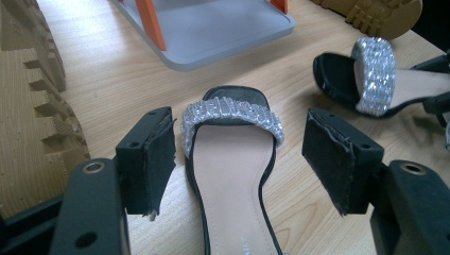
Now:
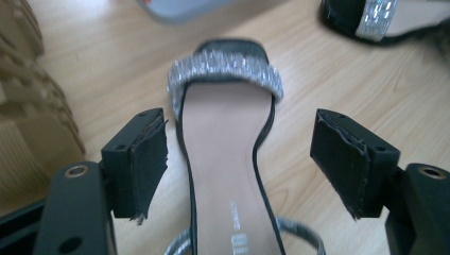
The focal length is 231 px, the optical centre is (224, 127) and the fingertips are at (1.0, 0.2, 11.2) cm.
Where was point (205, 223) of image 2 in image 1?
[218, 253]
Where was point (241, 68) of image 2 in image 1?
[248, 112]
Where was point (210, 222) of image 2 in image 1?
[223, 252]
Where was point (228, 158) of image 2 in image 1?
[236, 194]
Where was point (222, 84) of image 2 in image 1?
[229, 126]
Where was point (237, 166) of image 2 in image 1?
[245, 202]
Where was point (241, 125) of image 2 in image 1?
[247, 164]
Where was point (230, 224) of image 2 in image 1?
out of view
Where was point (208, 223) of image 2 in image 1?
[221, 253]
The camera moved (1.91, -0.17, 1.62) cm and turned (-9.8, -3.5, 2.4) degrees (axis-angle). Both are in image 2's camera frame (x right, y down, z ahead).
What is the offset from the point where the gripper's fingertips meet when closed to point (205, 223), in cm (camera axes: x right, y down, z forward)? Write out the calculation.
Same point in image 1: (218, 253)
Lens distortion: small
Without the rotation = (218, 253) rotated by (9.8, 3.5, -2.4) degrees = (236, 206)
Shift in x = 236 - 205 = 31 px
Pixels from centre = 236 - 224 = 12 px
Depth = (focal length * move right - pixels from centre * move ahead) / shift = (231 * 1.91 - 12 * 1.62) / 31 = (441.21 - 19.44) / 31 = 421.77 / 31 = 13.6 cm
Right of the camera = (x - centre x) * depth / focal length = (205 - 224) * 13.6 / 231 = -1.1 cm
Down from the camera = (y - centre y) * depth / focal length = (223 - 127) * 13.6 / 231 = 5.7 cm
From the fingertips = (right, down, depth) - fingertips = (-1.1, 5.7, 13.6) - (1.0, 0.2, 11.2) = (-2.1, 5.5, 2.4) cm
Would the fingertips close on that exact spot? no
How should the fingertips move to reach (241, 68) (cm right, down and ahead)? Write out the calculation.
Same point in image 1: (248, 112)
Lens distortion: small
Without the rotation = (248, 112) rotated by (9.8, 3.5, -2.4) degrees = (262, 70)
Shift in x = 262 - 241 = 21 px
Pixels from centre = 262 - 224 = 38 px
Depth = (focal length * move right - pixels from centre * move ahead) / shift = (231 * 1.91 - 38 * 1.62) / 21 = (441.21 - 61.56) / 21 = 379.65 / 21 = 18.1 cm
Right of the camera = (x - centre x) * depth / focal length = (241 - 224) * 18.1 / 231 = 1.3 cm
Down from the camera = (y - centre y) * depth / focal length = (68 - 127) * 18.1 / 231 = -4.6 cm
From the fingertips = (right, down, depth) - fingertips = (1.3, -4.6, 18.1) - (1.0, 0.2, 11.2) = (0.3, -4.8, 6.9) cm
Would the fingertips close on that exact spot? no
